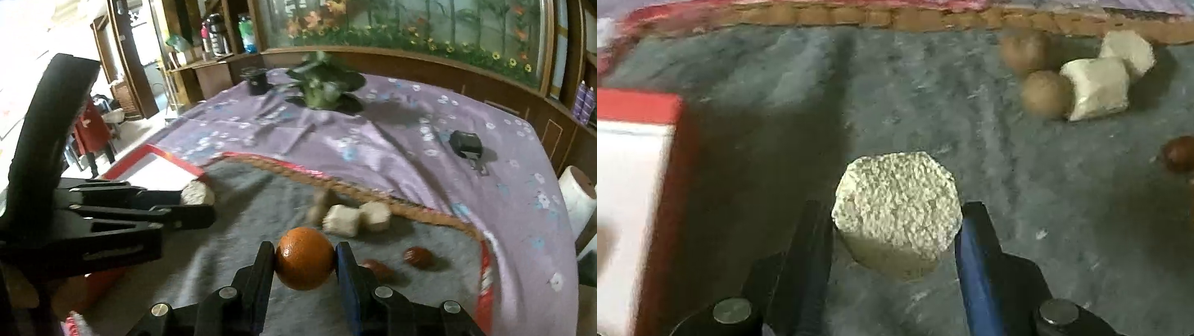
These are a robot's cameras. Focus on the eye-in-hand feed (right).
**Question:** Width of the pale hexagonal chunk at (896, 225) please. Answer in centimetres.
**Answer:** 2.9 cm.

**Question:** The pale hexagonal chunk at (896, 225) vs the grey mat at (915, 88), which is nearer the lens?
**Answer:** The pale hexagonal chunk.

